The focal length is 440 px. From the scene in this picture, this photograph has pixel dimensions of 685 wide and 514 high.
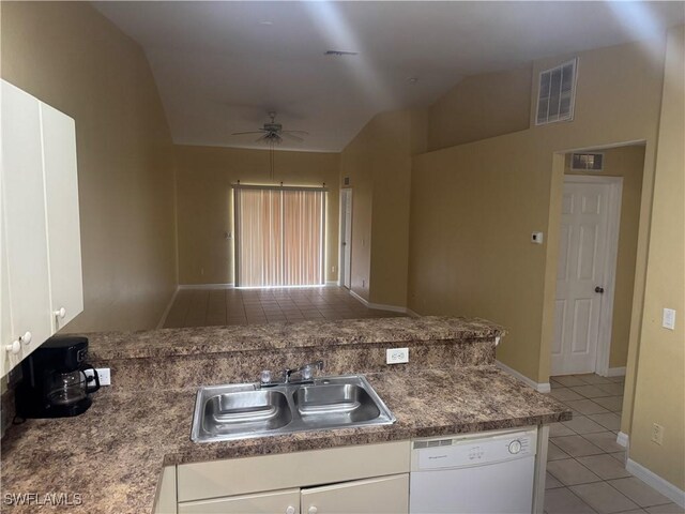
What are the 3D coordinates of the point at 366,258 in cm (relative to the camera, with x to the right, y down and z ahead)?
(40, 3, 729)

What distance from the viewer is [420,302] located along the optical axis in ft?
20.6

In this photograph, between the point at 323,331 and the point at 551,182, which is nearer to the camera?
the point at 323,331

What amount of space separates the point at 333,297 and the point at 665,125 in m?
6.13

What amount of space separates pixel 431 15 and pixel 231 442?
299 cm

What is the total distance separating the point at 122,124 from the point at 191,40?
0.98 m

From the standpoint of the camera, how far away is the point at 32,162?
47.8 inches

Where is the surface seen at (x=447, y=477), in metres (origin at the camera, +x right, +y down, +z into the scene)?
(0.40, 0.83, 1.65)

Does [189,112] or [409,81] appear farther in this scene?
[189,112]

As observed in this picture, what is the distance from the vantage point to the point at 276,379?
1.92 metres

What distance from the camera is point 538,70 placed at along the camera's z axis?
3957 mm

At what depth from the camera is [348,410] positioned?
76.7 inches

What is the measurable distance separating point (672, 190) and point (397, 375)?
198cm

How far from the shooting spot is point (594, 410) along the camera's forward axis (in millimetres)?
3682

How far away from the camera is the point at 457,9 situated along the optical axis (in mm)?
2943

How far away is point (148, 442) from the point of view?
1.45 meters

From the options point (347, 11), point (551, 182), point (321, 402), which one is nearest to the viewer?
point (321, 402)

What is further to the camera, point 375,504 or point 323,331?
point 323,331

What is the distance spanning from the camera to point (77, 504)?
1.16 meters

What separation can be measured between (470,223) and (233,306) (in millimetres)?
4199

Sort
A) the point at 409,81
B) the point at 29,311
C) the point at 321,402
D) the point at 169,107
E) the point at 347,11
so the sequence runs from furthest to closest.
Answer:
the point at 169,107
the point at 409,81
the point at 347,11
the point at 321,402
the point at 29,311

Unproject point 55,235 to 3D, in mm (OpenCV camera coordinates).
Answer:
(-899, -69, 1366)

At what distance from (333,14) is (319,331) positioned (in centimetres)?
235
